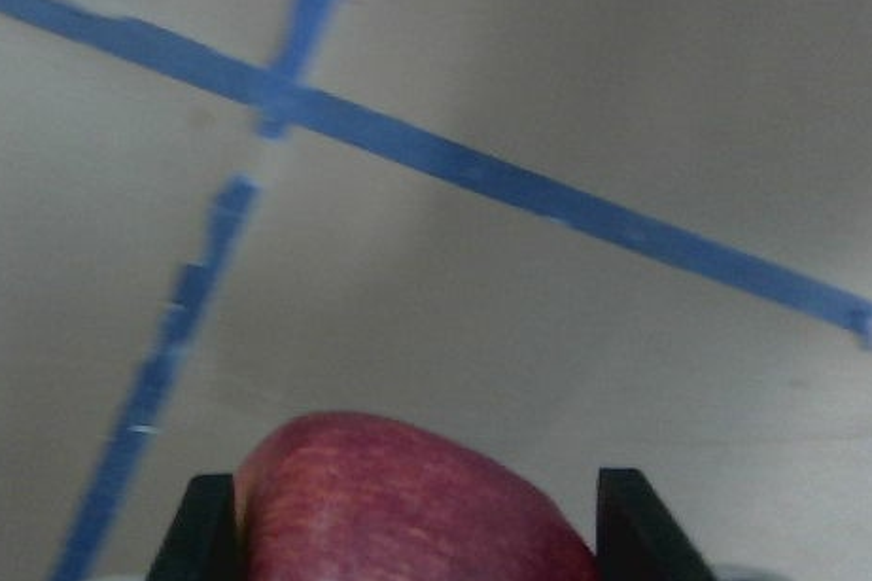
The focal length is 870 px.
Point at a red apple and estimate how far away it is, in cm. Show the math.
Location: (386, 534)
Endpoints: (241, 529), (574, 529)
Apparent size = 574 - 241 = 333 px
True size ≈ 5.7 cm
Distance from the camera = focal length × true size / apparent size = 870 × 5.7 / 333 = 14.9 cm
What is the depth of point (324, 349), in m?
0.230
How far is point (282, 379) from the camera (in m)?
0.230
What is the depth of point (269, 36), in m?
0.211
